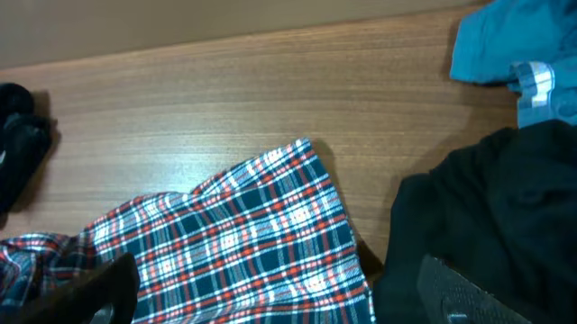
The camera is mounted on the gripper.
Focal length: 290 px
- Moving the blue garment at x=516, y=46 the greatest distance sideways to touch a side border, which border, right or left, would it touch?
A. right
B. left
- B
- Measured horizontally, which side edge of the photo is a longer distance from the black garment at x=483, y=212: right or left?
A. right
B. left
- B
